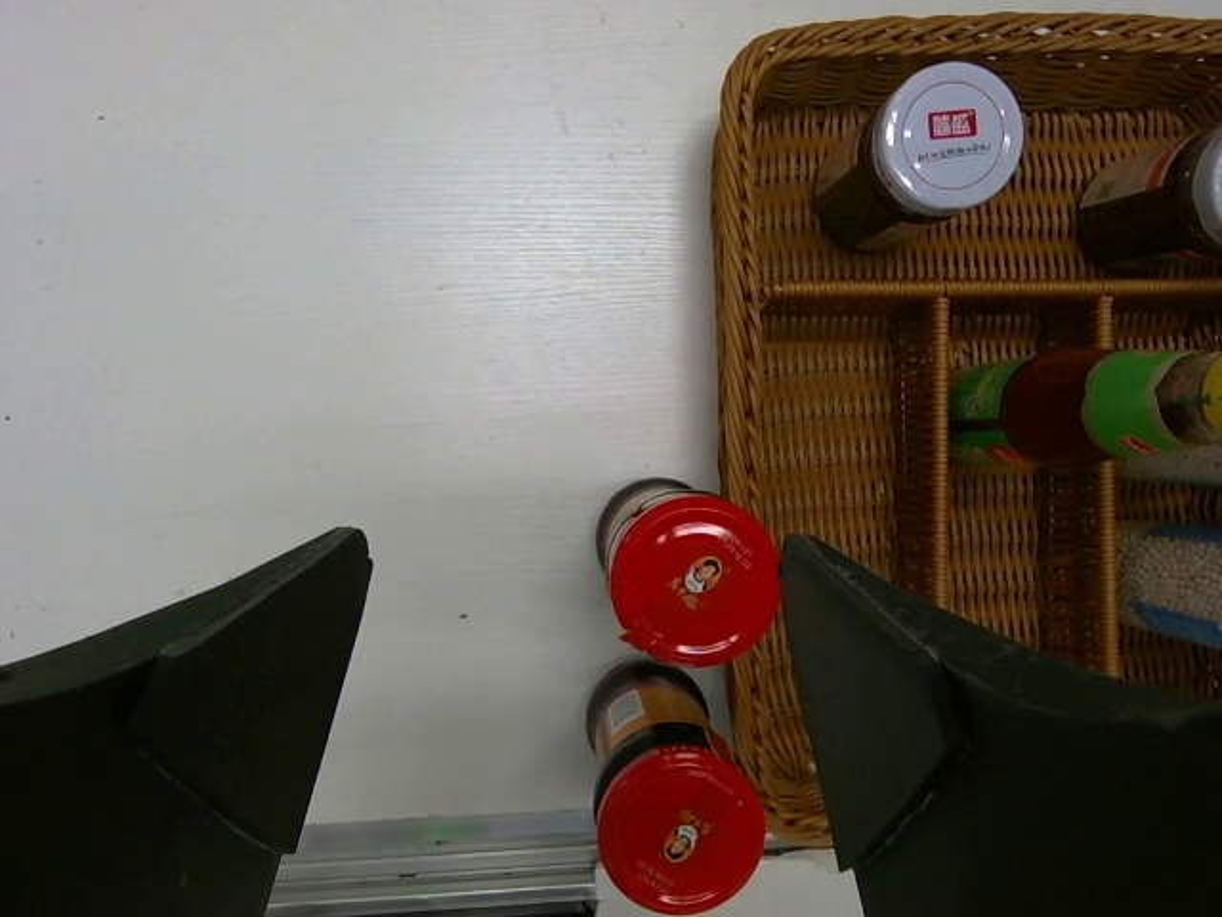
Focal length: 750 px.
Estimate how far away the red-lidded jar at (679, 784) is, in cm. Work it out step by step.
Actual span ≈ 5.9 cm
Edges: (596, 794), (746, 777)
Apparent span = √((746 − 596)² + (794 − 777)²) = 151 px
Depth = focal length × actual span / apparent span = 750 × 5.9 / 151 = 29.3 cm
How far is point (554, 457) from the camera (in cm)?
41.3
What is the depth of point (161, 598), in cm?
40.7
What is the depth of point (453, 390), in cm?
40.9
